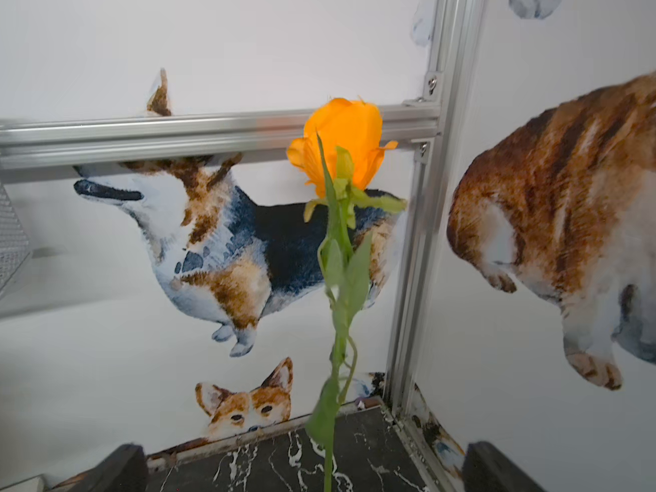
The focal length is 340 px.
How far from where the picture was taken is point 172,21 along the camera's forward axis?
29.8cm

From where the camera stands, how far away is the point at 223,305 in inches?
16.79

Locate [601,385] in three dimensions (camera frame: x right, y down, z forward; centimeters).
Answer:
(22.6, 10.9, 28.9)

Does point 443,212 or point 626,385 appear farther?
point 443,212

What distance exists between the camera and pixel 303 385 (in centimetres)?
53.3

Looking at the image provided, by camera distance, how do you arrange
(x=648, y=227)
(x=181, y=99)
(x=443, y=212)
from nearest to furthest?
(x=648, y=227) < (x=181, y=99) < (x=443, y=212)

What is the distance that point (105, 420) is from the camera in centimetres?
42.5

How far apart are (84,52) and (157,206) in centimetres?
13.6

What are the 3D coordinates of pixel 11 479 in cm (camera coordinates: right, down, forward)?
(-42.4, 29.1, 40.4)

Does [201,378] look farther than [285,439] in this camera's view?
No

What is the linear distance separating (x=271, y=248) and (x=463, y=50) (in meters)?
0.285

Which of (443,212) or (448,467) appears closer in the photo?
(443,212)

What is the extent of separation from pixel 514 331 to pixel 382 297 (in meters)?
0.186

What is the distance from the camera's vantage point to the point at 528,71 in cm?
31.7

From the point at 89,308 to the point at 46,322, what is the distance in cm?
4.6

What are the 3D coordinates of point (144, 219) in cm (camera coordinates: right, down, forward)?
(-19.8, -2.6, 35.1)

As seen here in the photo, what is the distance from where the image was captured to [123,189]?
1.092 ft

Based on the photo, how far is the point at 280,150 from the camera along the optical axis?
37.7cm

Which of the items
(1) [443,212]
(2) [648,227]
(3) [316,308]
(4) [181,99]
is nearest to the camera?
(2) [648,227]

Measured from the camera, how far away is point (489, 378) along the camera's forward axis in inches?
15.89

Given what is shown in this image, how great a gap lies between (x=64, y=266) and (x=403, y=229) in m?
0.406

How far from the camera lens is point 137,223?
13.79 inches

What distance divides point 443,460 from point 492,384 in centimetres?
18.6
